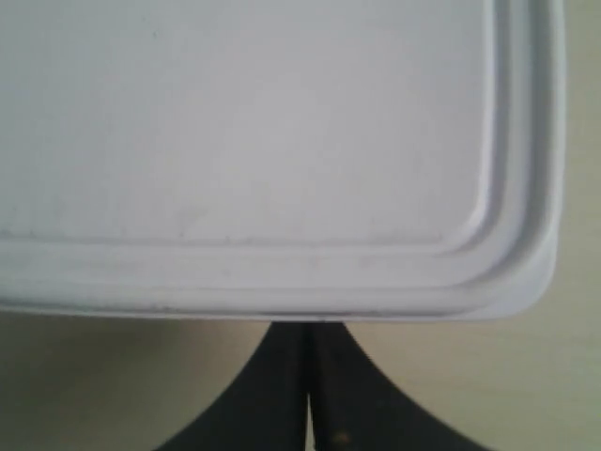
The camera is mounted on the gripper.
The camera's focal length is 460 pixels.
In terms of depth, which comes first from the camera: the point at [48, 407] or the point at [284, 421]? Answer in a sentence.
=> Between the point at [48, 407] and the point at [284, 421], the one closer to the camera is the point at [284, 421].
I need to know which of the point at [440, 396] and the point at [383, 381] is farther from the camera. Answer in a sentence.
=> Comparing how far the point at [440, 396] and the point at [383, 381] are from the camera, the farther is the point at [440, 396].
What's the z-distance of the point at [79, 336] from the camera? Roughly is fine. Answer in a sentence.
=> The point at [79, 336] lies at roughly 16 centimeters from the camera.
The point at [440, 396] from the point at [284, 421], distance? Roughly is fine. Answer in a sentence.
=> The actual distance between the point at [440, 396] and the point at [284, 421] is close to 9 centimeters.
camera to the point at [584, 27] distance pls
Roughly is fine. Answer in a sentence.
=> The distance between the lens and the point at [584, 27] is 16 centimeters.
Need depth of the point at [192, 398] from the camera. Roughly is fine. Answer in a sentence.
=> From where the picture was taken, the point at [192, 398] is about 16 centimeters away.
